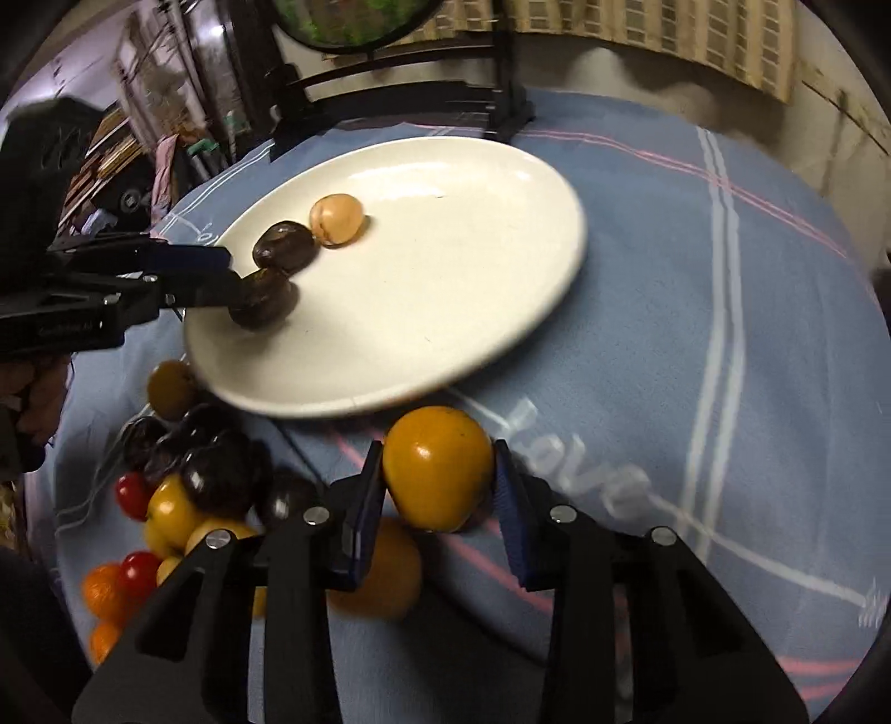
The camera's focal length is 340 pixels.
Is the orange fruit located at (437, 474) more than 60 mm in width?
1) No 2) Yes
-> 1) No
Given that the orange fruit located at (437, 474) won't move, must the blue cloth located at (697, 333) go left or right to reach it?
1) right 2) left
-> 2) left
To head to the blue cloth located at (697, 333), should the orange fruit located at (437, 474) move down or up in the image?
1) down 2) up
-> 2) up
